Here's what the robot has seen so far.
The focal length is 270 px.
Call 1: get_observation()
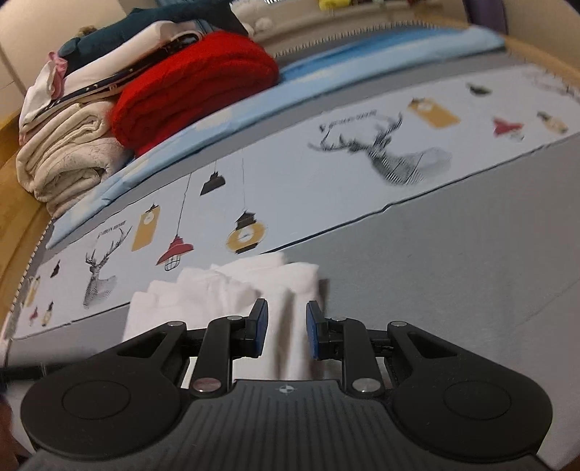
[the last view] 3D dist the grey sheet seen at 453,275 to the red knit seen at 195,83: 32 in
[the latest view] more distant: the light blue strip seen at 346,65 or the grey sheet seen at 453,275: the light blue strip
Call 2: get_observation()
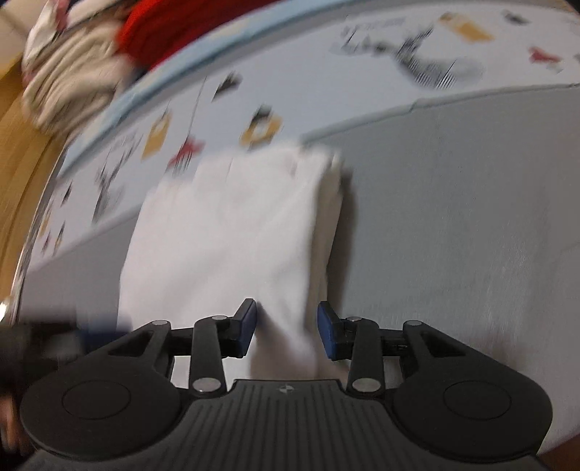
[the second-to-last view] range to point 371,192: 14 in
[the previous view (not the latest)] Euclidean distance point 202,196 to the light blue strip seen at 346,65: 22 in
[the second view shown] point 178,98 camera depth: 21 in
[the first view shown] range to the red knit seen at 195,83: 27 in
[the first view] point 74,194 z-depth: 34 in
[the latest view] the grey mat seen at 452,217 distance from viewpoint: 8 in
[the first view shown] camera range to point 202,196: 20 in
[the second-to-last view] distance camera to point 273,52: 42 in
